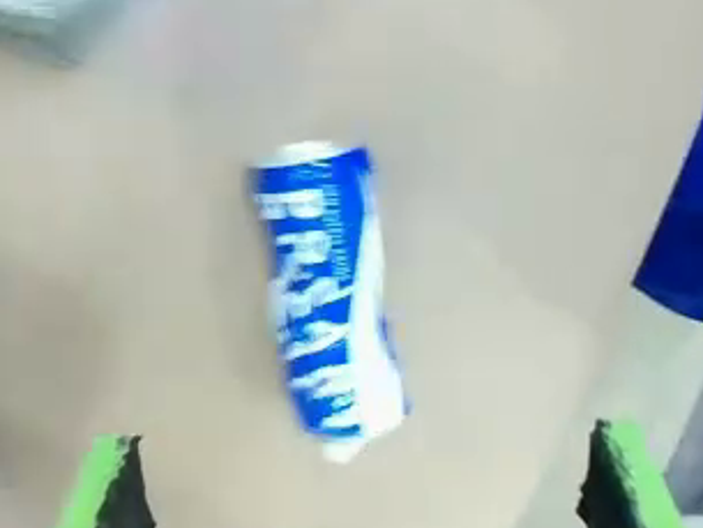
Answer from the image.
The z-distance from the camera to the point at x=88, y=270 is 13.7 inches.
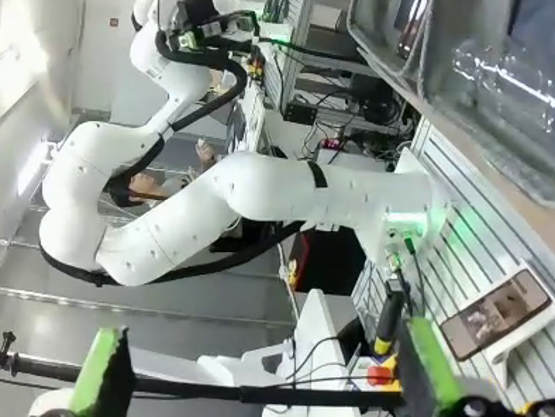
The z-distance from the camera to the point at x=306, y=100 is 97.4 inches.
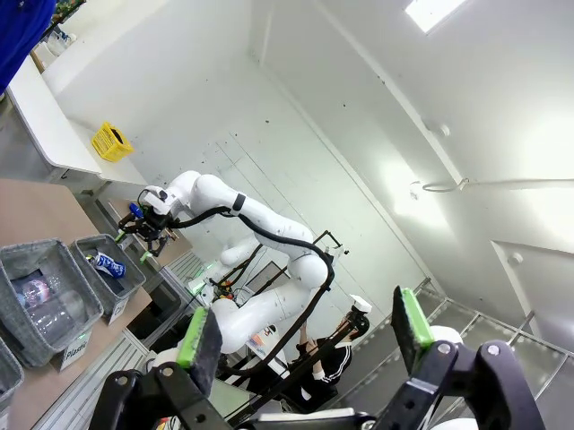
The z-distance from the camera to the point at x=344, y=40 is 78.2 inches.
